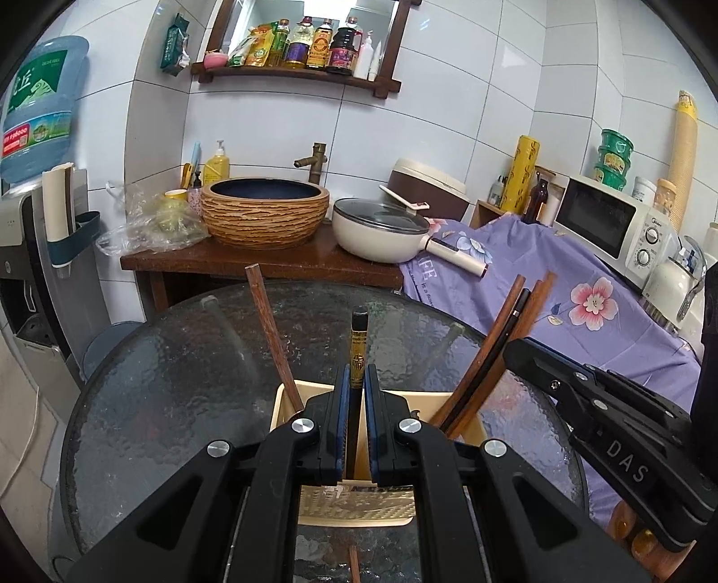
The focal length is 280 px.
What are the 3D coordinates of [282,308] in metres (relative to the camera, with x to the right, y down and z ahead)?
(-0.145, 0.013, 0.511)

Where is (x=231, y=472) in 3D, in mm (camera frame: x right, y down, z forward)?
(-36, 48, 61)

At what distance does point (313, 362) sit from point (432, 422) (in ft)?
0.81

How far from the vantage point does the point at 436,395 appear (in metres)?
0.19

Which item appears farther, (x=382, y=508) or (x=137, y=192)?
(x=137, y=192)

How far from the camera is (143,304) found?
687 mm

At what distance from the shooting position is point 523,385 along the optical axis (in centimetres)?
44.1

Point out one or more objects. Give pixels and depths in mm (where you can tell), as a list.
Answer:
- lidded pan [382,233]: 671 mm
- round glass table [179,381]
- cream utensil holder [287,403]: 172 mm
- loose chopstick [354,560]
- gold band [359,345]
- woven basin [265,215]: 607 mm

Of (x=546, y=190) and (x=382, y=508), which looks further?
(x=546, y=190)

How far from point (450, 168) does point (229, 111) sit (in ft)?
3.04

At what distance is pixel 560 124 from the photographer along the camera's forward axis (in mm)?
767

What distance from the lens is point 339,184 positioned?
100.9cm

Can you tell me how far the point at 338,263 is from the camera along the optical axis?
71.0 cm

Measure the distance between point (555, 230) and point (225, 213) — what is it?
1077mm

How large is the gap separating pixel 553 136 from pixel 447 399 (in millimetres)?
1299

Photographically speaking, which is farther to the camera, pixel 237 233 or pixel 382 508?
pixel 237 233

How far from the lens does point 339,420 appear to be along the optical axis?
86 millimetres

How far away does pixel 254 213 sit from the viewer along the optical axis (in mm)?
596
